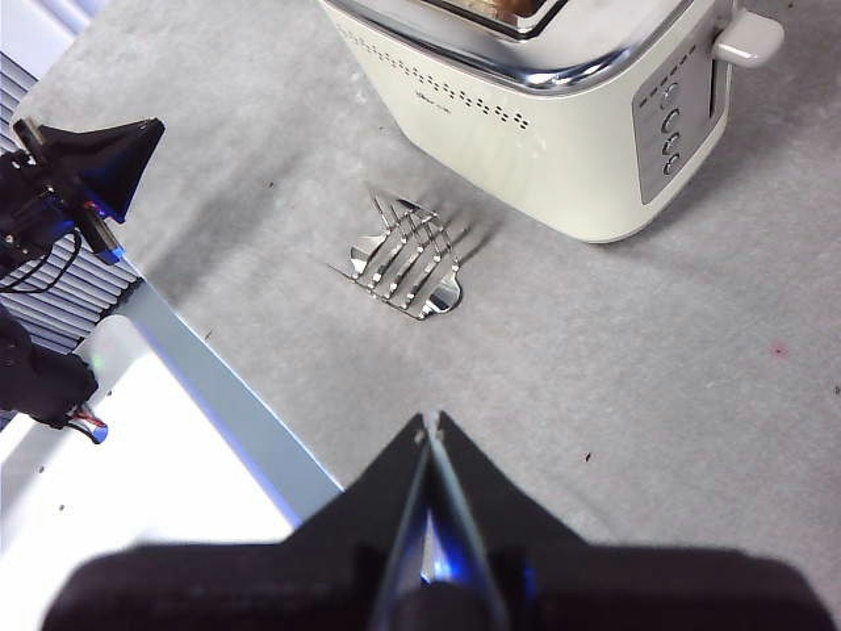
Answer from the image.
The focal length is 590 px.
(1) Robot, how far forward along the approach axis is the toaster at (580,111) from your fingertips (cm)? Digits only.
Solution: 20.1
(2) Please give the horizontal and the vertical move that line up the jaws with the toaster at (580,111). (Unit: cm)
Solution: 7.2 right / 5.9 up
